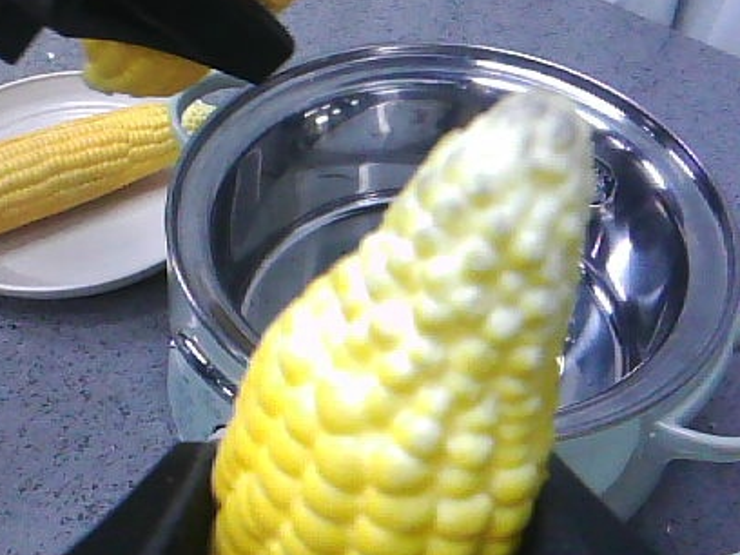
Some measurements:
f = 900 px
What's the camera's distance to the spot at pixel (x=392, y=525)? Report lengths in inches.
Approximately 3.7 in
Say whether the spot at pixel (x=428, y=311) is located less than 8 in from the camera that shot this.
Yes
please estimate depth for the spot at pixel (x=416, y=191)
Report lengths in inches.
Approximately 3.6 in
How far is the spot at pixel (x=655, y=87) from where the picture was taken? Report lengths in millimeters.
Approximately 659 mm
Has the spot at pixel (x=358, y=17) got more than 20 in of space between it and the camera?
Yes
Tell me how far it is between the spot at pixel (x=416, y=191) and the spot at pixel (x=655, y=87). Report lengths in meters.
Approximately 0.616 m
